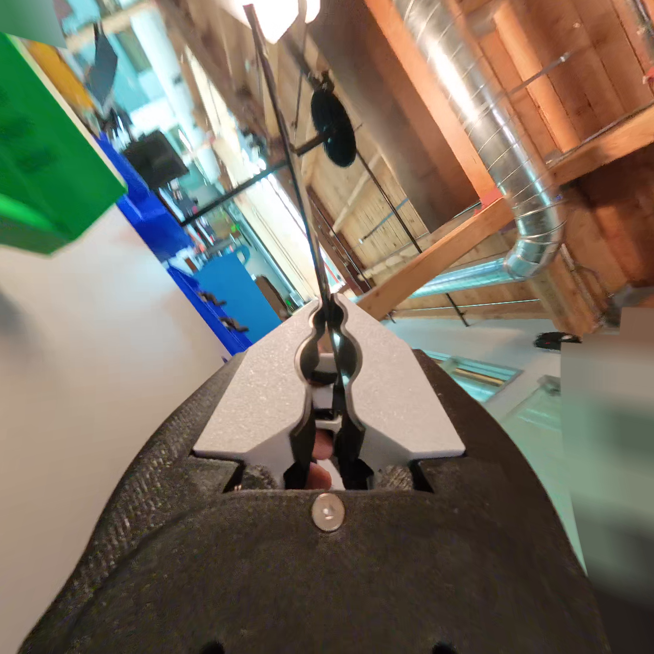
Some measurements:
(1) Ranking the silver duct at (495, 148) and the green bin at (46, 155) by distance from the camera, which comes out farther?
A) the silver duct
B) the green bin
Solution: A
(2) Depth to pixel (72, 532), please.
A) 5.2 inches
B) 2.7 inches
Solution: A
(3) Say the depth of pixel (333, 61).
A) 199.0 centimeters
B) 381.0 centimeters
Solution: A
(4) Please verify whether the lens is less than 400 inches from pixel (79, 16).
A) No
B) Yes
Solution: B
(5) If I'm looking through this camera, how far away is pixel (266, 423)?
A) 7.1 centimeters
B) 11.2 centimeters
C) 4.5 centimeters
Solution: A
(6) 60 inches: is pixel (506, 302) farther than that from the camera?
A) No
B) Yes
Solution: B
